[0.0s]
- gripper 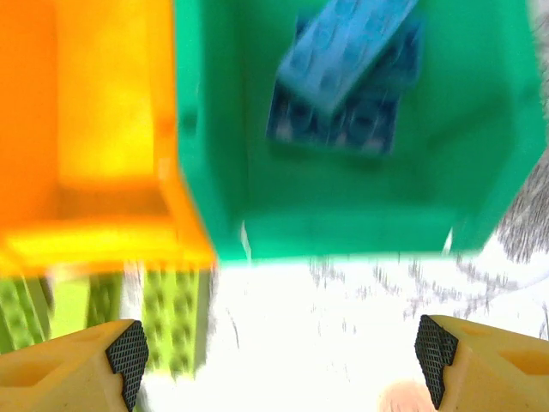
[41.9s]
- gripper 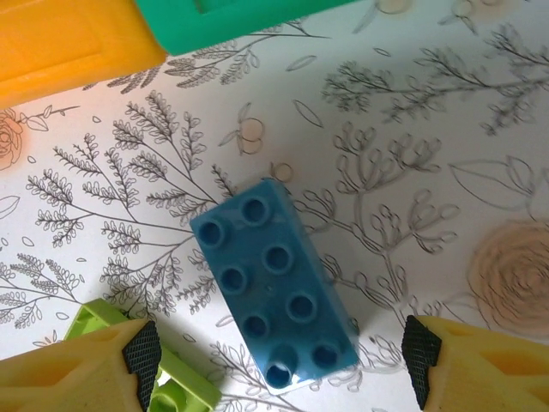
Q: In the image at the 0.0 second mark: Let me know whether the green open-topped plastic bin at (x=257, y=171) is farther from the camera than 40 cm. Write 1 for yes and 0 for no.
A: 0
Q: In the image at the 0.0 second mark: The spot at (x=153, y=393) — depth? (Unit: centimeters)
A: 19.7 cm, roughly.
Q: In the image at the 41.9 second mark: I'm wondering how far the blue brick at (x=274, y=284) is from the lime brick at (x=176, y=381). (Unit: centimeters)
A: Straight line: 5.8 cm.
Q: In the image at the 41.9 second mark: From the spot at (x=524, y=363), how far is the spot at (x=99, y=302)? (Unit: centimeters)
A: About 13.8 cm.
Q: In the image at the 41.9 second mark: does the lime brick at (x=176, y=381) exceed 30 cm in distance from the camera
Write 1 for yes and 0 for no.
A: 0
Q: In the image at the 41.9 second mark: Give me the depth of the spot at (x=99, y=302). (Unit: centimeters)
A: Roughly 13.3 cm from the viewpoint.
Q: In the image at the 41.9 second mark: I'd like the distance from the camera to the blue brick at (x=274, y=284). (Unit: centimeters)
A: 10.4 cm, roughly.
